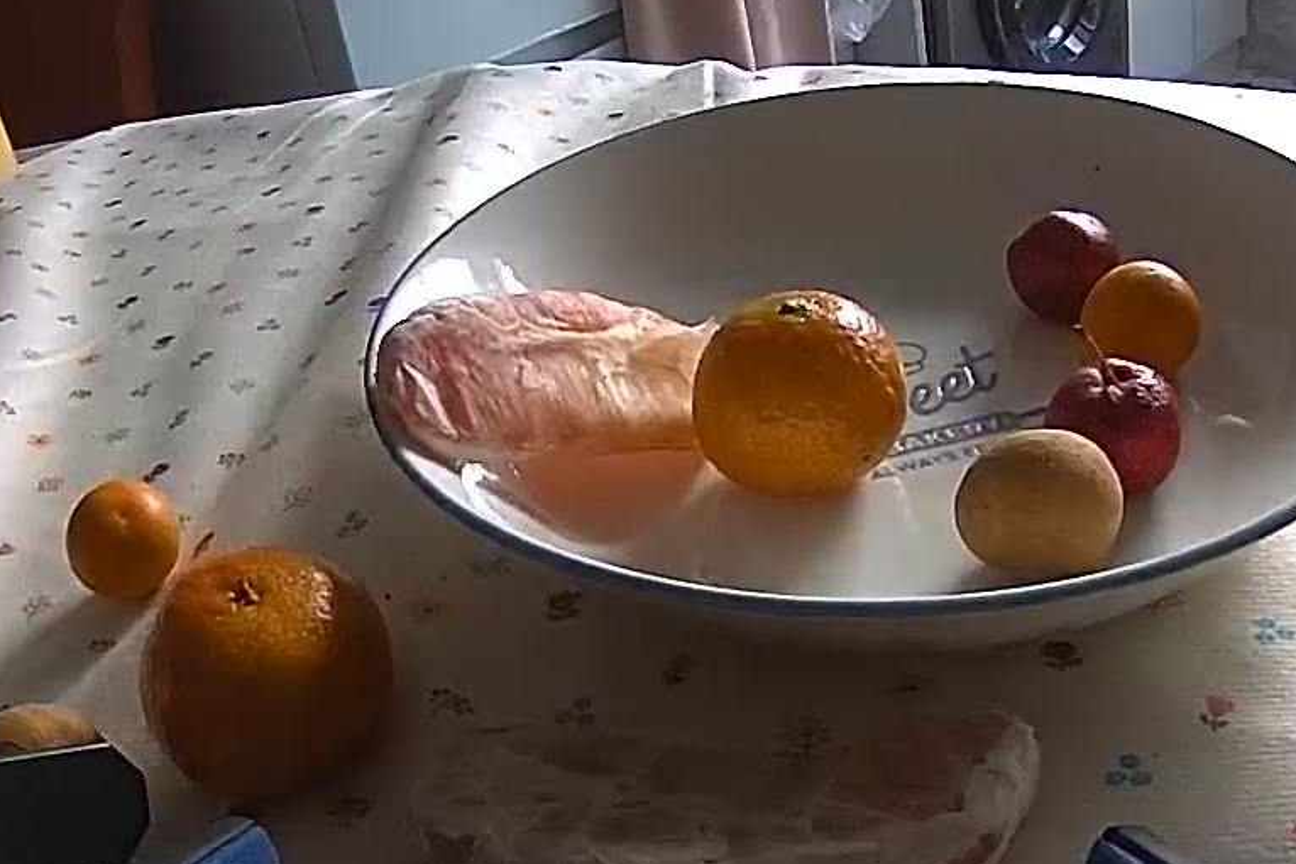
Moving the peeled pomelo wedge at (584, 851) over to the small brown kiwi-like fruit at (1036, 501) requires a horizontal shift in the frame to the right.
If the robot picked up the small orange at (801, 394), it would carry it to the peeled pomelo wedge by moving it to the left in the frame.
The small orange at (801, 394) is offset from the white ceramic bowl at (885, 195), in the camera's directions, by 1 inch to the left, 2 inches down and 3 inches back.
The vertical direction in the picture that takes the small brown kiwi-like fruit at (1036, 501) to the peeled pomelo wedge is down.
versus the small brown kiwi-like fruit at (1036, 501), the white ceramic bowl at (885, 195) in camera depth: farther
